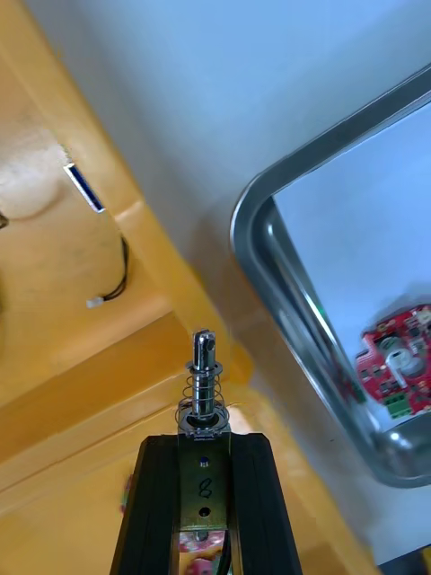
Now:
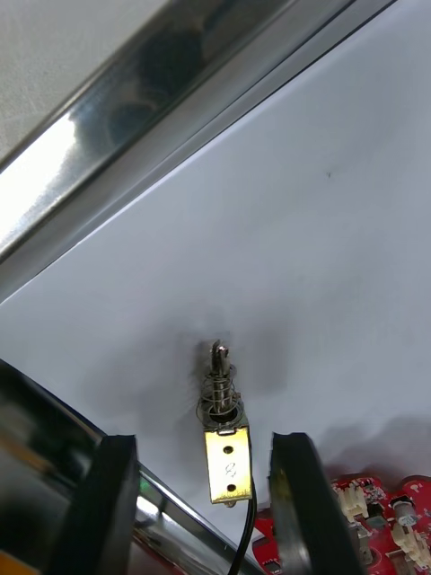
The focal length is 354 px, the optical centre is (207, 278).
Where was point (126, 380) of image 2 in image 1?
[322, 237]
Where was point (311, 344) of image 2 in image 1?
[412, 230]
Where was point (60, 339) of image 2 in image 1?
[300, 209]
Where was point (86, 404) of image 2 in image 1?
[300, 248]
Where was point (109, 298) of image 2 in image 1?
[327, 192]
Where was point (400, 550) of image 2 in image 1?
out of view
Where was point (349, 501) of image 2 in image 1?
[422, 315]
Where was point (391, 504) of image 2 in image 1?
out of view
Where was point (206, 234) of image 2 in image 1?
[377, 166]
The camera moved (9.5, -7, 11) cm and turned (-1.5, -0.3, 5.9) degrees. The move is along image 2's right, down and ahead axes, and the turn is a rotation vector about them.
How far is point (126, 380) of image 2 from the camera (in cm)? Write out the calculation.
In image 1: (322, 237)
Lens distortion: small
Corrected for the turn = (322, 237) rotated by (1.5, 0.3, -5.9) degrees = (319, 216)
Parallax in x = 319 - 126 = 193 px
Pixels from centre = 319 - 207 = 112 px
Depth = (focal length * move right - pixels from centre * move ahead) / parallax = (354 * 9.5 - 112 * 11) / 193 = (3363 - 1232) / 193 = 2131 / 193 = 11.0 cm
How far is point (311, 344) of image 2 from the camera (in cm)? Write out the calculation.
In image 1: (412, 230)
Lens distortion: small
Corrected for the turn = (412, 230) rotated by (1.5, 0.3, -5.9) degrees = (409, 199)
Parallax in y = 199 - 344 = -145 px
Pixels from centre = 199 - 278 = -79 px
Depth = (focal length * move down - pixels from centre * move ahead) / parallax = (354 * (-7) - (-79) * 11) / (-145) = (-2478 - (-869)) / (-145) = -1609 / (-145) = 11.1 cm
